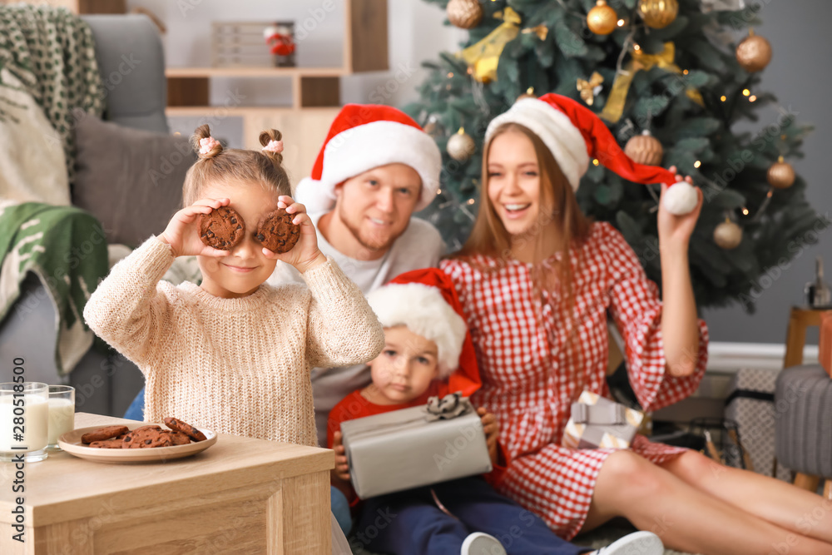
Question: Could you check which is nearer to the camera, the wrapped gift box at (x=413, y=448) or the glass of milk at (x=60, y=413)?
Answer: glass of milk

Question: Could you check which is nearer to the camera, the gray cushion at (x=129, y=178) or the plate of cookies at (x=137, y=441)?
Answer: plate of cookies

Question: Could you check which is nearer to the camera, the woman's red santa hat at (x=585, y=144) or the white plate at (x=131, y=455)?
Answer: white plate

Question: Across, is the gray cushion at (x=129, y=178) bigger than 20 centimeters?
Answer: yes

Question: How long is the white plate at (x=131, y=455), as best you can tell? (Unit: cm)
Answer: 19.8

